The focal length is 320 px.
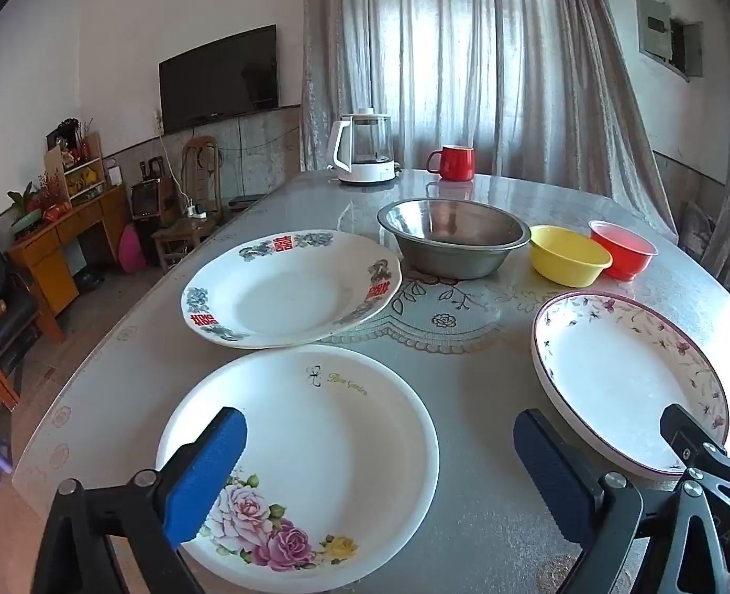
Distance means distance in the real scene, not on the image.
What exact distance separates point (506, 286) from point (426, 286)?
0.279 feet

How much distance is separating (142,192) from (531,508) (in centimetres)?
268.5

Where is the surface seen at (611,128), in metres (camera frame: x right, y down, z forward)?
(1.300, -0.932, 1.165)

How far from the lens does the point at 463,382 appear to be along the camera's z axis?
203 mm

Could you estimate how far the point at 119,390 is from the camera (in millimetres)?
195

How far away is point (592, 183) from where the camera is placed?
134.2cm

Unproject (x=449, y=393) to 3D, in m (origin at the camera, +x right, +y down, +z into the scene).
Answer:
(0.054, 0.062, 0.196)

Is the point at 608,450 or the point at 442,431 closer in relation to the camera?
the point at 608,450

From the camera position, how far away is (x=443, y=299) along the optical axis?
0.942 feet

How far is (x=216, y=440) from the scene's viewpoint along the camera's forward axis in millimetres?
82

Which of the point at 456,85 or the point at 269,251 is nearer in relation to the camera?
the point at 269,251

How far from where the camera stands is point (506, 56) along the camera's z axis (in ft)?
4.099

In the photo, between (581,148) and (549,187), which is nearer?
(549,187)

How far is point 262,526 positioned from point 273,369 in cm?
9.3

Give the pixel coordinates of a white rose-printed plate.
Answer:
[330, 436]

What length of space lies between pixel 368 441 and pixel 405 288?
6.77 inches

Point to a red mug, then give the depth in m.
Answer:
(453, 162), 0.681 m

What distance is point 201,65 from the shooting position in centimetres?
151.8

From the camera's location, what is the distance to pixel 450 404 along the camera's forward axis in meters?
0.188

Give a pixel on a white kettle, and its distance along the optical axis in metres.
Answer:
(364, 146), 0.631 metres

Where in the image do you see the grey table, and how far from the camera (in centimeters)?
(461, 473), 14.7 centimeters
